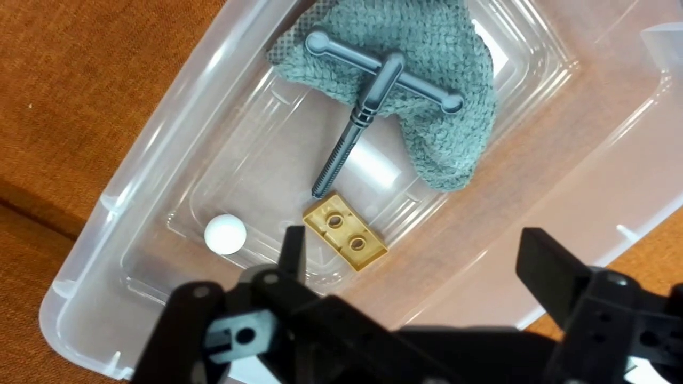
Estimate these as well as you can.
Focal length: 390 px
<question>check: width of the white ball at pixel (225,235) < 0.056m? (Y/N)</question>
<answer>Y</answer>
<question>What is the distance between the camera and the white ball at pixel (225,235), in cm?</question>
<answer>36.0cm</answer>
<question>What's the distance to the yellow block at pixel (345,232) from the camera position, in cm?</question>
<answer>36.9cm</answer>
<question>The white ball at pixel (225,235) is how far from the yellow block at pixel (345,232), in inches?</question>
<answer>4.4in</answer>
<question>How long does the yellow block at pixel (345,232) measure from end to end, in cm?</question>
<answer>7.9cm</answer>
